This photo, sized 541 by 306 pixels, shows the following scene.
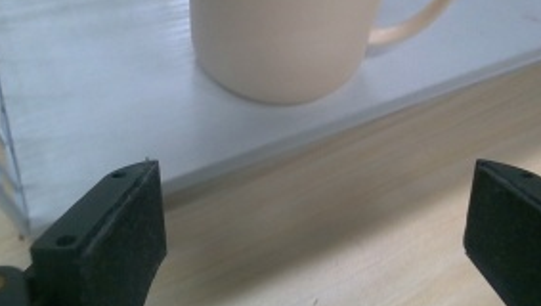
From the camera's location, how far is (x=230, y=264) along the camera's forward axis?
162 mm

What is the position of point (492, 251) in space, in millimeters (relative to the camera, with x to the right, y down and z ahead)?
(48, 21, 88)

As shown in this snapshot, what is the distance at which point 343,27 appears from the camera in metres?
0.162

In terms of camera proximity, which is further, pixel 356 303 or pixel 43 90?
pixel 43 90

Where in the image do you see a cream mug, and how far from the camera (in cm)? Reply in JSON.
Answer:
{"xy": [289, 6], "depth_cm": 14.8}

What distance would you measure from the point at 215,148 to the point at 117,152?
40 mm

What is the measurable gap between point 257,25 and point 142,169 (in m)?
0.085

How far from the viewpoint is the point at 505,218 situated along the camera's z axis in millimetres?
84

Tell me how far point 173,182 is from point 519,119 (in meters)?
0.189

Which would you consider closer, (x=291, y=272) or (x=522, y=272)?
(x=522, y=272)

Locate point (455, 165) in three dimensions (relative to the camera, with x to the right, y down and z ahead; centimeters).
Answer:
(9.1, 0.6, 20.3)

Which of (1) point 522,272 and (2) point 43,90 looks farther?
(2) point 43,90

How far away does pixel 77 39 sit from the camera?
208 mm

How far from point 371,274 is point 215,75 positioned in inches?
4.33

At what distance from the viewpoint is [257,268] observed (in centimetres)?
16.2

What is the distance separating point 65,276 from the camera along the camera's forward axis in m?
0.064

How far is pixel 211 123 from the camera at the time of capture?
18.4cm

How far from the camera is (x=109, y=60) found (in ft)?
0.663
